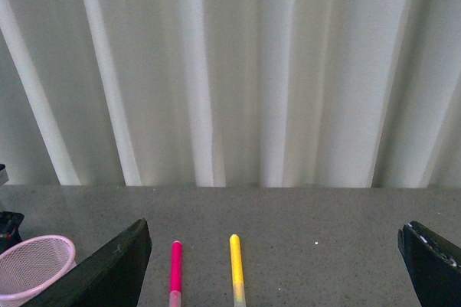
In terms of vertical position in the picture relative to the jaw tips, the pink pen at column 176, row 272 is further down.
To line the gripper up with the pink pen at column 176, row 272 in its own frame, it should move 10.8 centimetres left and 28.7 centimetres down.
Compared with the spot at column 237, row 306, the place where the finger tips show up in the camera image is higher.
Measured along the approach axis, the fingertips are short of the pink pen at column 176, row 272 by 22.1 centimetres.
